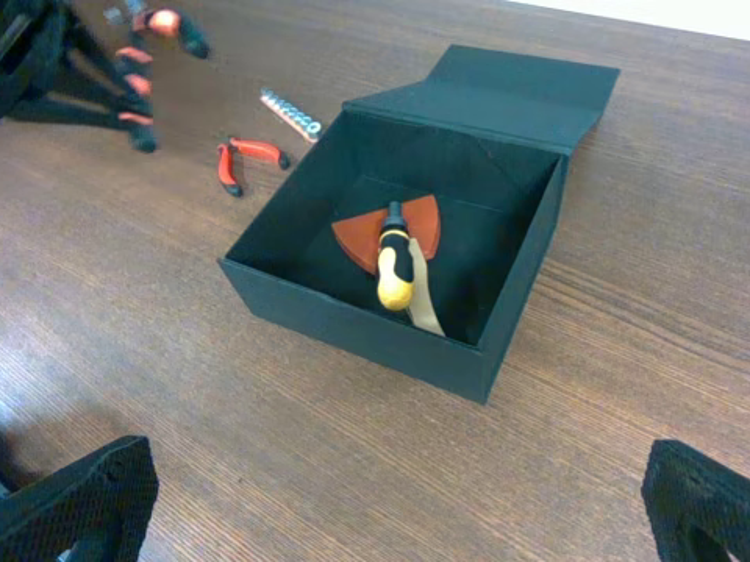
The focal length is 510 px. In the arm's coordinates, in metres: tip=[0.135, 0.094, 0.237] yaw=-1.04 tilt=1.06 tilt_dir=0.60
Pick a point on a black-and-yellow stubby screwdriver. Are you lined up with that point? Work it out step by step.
Black-and-yellow stubby screwdriver: pixel (394, 239)
Spot straight below the gripper: below the image
Error right in the image ≈ -0.030 m
Error up in the image ≈ 0.227 m
Image right, in the arm's axes = (cos(yaw), sin(yaw)) = (cos(-1.04), sin(-1.04)) = (0.506, -0.862)
Image up, in the arm's axes = (-sin(yaw), cos(yaw)) = (0.862, 0.506)
Move = error right · image right + error up · image up = -0.030 · (0.506, -0.862) + 0.227 · (0.862, 0.506) = (0.180, 0.141) m
New position = tip + move = (0.135, 0.094) + (0.180, 0.141) = (0.315, 0.235) m
Distance to move = √(0.180² + 0.141²) = 0.229 m
Lined up (within 0.02 m)? 0.229 ≥ 0.02, so no
